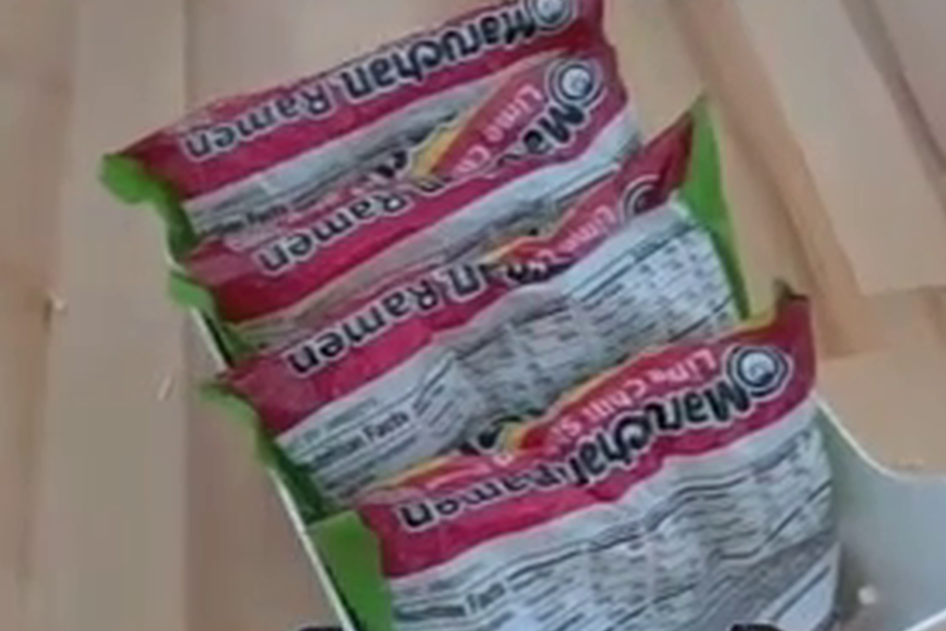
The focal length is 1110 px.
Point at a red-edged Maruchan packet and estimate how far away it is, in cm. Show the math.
Location: (265, 149)
Edges: (140, 197), (600, 30)
Size in pixels = √((600 - 140)² + (197 - 30)²) = 489 px
Actual size ≈ 12.6 cm
Depth = focal length × actual size / size in pixels = 1110 × 12.6 / 489 = 28.6 cm
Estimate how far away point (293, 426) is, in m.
0.245
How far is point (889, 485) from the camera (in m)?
0.266
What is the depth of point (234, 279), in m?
0.248
